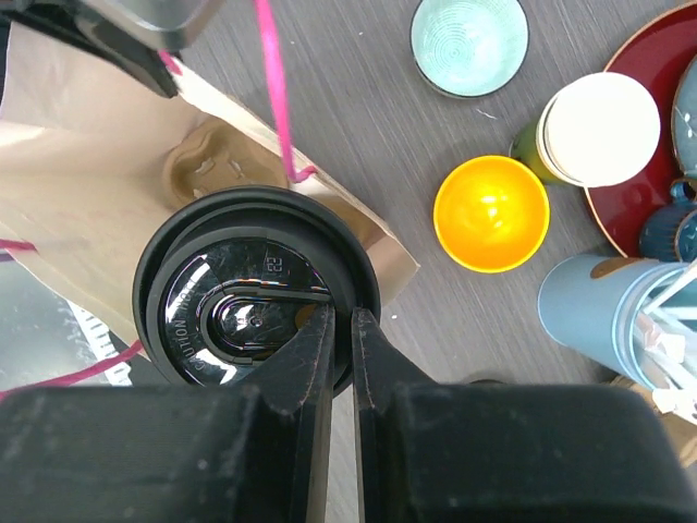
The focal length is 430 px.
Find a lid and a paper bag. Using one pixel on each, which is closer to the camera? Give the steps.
Lid: pixel (603, 122), depth ≈ 33.5 cm
Paper bag: pixel (88, 138), depth ≈ 25.9 cm
Comparison: 25.9 < 33.5
Closer: paper bag
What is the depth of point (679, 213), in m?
0.415
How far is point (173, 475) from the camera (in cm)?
2.9
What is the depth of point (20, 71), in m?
0.188
